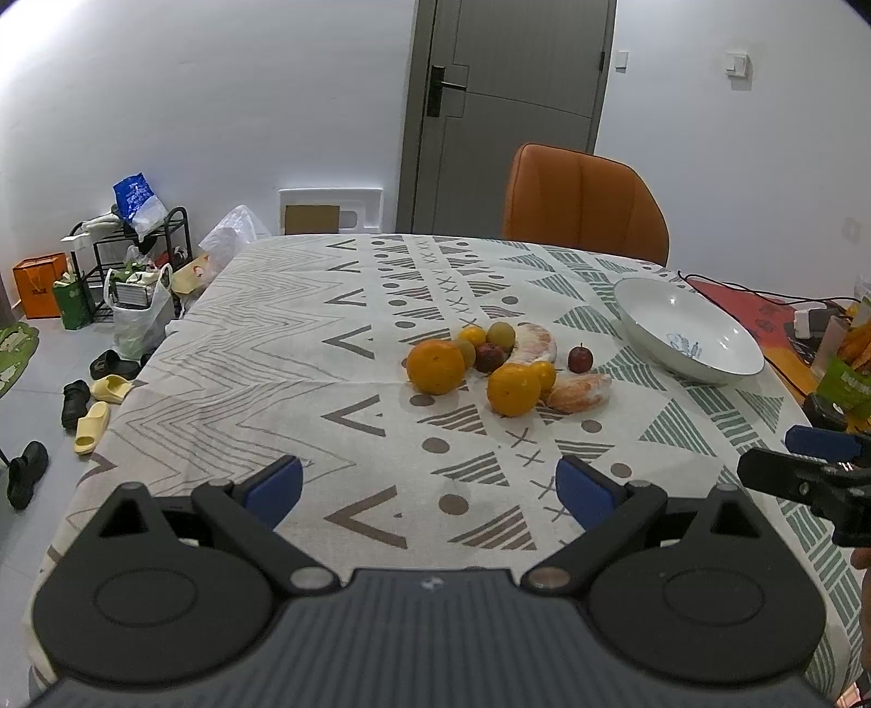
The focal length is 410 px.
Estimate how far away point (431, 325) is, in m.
0.374
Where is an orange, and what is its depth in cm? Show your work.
Location: (434, 365)
Edge pixels: (406, 361), (464, 372)
Span in pixels = √((464 - 406)² + (372 - 361)²) = 59 px
True span ≈ 4.4 cm
Distance from the camera = focal length × true span / span in pixels = 410 × 4.4 / 59 = 30.6 cm
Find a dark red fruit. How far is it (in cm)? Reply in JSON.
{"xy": [578, 357], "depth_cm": 34.4}
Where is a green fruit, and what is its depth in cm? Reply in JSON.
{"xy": [500, 333], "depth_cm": 35.8}
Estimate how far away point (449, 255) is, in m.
0.544
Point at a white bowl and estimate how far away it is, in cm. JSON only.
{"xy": [685, 330], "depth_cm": 44.0}
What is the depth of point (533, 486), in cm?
24.3
